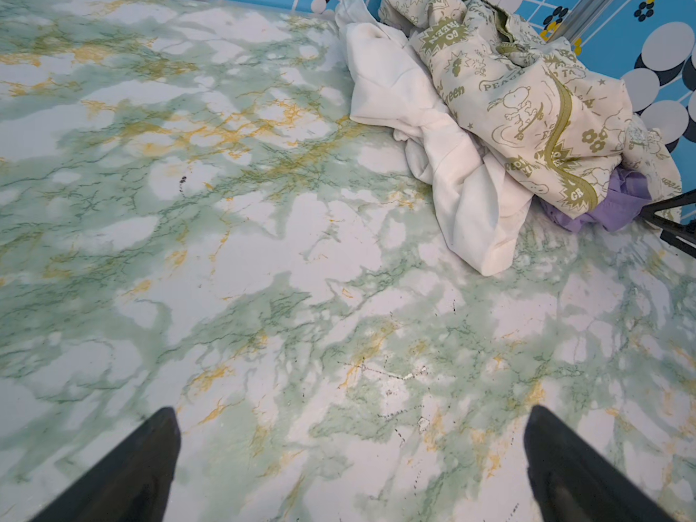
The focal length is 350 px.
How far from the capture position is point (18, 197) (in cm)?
26.5

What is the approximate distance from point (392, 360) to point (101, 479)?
10.52 inches

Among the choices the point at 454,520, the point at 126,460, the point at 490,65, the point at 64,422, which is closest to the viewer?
the point at 126,460

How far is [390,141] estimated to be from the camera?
0.433 meters

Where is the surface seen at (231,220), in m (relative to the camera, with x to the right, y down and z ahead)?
(-0.105, -0.036, 0.319)

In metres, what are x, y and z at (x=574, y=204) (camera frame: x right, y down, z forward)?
(0.267, -0.064, 0.412)

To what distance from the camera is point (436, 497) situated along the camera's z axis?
0.293 meters

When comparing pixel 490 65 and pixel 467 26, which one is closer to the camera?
pixel 490 65

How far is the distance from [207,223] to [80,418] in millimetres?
151

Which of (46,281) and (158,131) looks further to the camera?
(158,131)

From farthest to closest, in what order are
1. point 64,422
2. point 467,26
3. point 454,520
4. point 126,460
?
point 467,26
point 454,520
point 64,422
point 126,460

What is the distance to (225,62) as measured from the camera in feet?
1.276

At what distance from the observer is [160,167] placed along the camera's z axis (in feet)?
1.028

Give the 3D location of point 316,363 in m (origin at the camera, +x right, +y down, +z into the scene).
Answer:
(-0.025, 0.076, 0.299)

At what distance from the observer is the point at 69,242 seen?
26.6 cm

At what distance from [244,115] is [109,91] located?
12.4cm

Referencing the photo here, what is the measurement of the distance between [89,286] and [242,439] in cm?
15.1

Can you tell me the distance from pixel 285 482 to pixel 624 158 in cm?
52.5

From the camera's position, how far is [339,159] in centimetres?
39.2

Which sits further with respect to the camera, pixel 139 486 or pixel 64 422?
pixel 64 422

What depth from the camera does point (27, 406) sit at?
0.227 meters

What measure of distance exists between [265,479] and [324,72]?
1.357 ft

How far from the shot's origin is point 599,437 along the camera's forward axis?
0.371 meters
